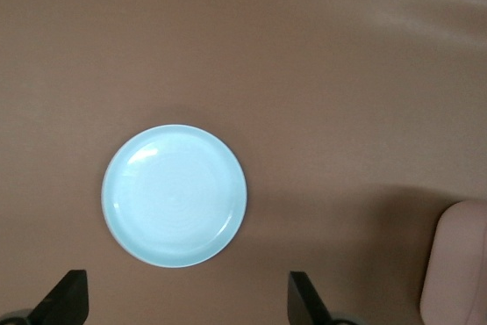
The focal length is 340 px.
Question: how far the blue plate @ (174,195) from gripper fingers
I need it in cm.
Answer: 29.5

